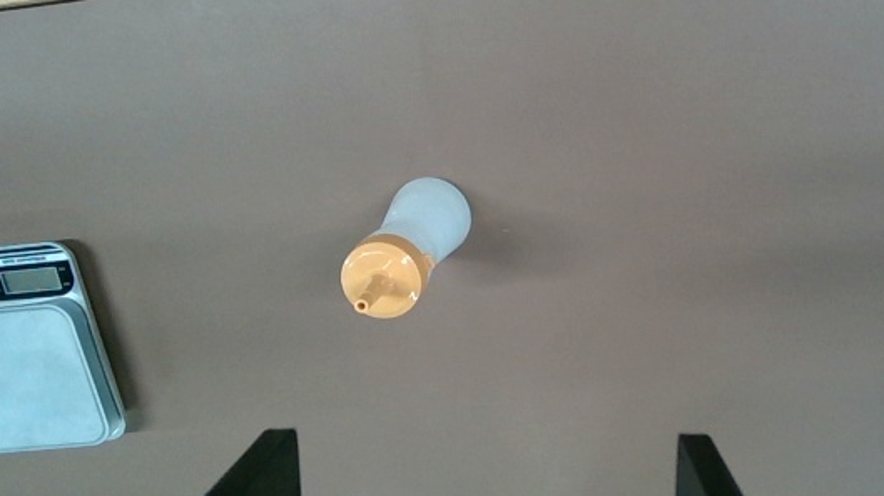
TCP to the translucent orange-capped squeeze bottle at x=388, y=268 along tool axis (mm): 248
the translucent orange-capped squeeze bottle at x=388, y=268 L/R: left
